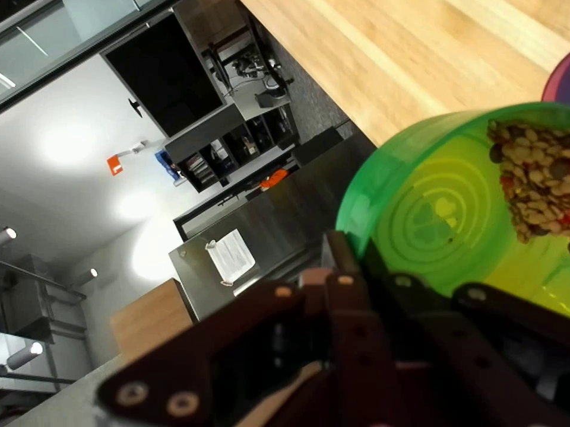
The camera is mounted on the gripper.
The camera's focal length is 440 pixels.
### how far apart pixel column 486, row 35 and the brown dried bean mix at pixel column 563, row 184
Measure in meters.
It comes to 0.17 m.

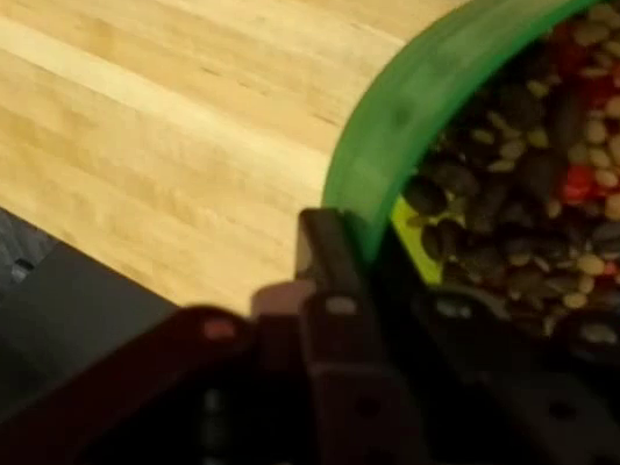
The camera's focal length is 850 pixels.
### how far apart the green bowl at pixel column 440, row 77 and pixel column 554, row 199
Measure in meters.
It comes to 0.04 m.

